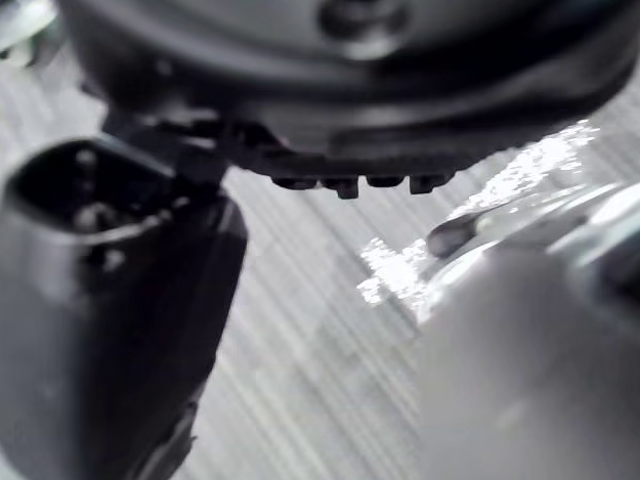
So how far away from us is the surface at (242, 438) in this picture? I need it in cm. 81.0 cm.
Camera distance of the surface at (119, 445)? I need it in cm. 7.0 cm.
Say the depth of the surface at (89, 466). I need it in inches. 2.6 in.
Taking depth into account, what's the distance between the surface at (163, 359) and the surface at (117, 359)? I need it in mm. 10 mm.
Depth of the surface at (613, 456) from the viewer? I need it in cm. 8.7 cm.
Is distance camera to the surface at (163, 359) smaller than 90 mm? Yes.
